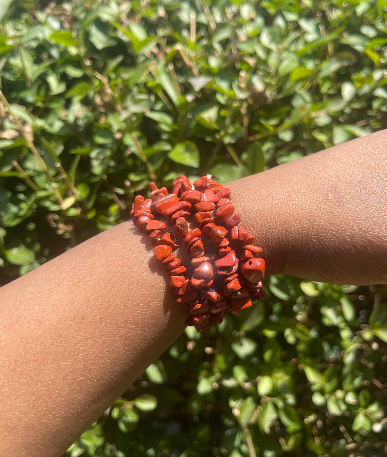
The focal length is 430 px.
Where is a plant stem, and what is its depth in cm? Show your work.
Pixel: (144, 158)
Opposite edges: (131, 132), (155, 180)
Apparent size = sqrt((155 - 131)^2 + (180 - 132)^2) = 54 px
Physical size ≈ 3.2 cm
Depth = focal length * physical size / apparent size = 430 * 3.2 / 54 = 25.5 cm
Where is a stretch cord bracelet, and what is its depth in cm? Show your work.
Pixel: (221, 243)
Opposite edges: (152, 183), (238, 313)
Apparent size = sqrt((238 - 152)^2 + (313 - 183)^2) = 156 px
Physical size ≈ 7.5 cm
Depth = focal length * physical size / apparent size = 430 * 7.5 / 156 = 20.7 cm
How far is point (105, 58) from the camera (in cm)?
27.8
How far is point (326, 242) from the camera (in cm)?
20.9
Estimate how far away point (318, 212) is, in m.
0.211
